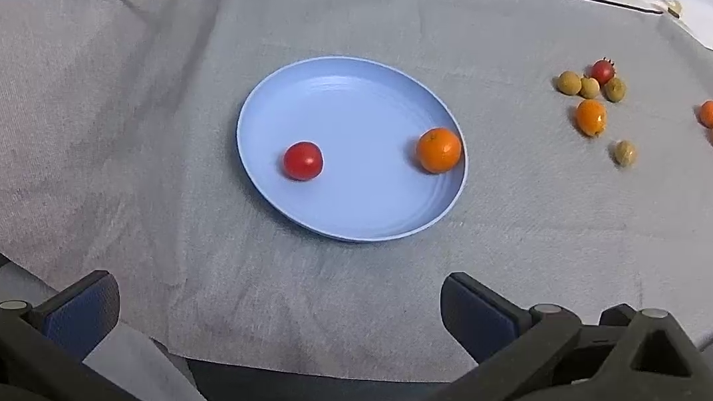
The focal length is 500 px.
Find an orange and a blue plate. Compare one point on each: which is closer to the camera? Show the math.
Orange: at (439, 148), depth ≈ 39.4 cm
Blue plate: at (365, 116), depth ≈ 43.9 cm
Compare the depths: 39.4 < 43.9
Closer to the camera: orange
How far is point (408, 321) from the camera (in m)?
0.337
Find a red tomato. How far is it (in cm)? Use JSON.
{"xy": [302, 160], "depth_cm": 38.5}
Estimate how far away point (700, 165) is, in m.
0.436
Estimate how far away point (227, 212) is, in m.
0.377
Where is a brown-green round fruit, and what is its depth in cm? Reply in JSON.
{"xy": [569, 82], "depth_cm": 48.3}
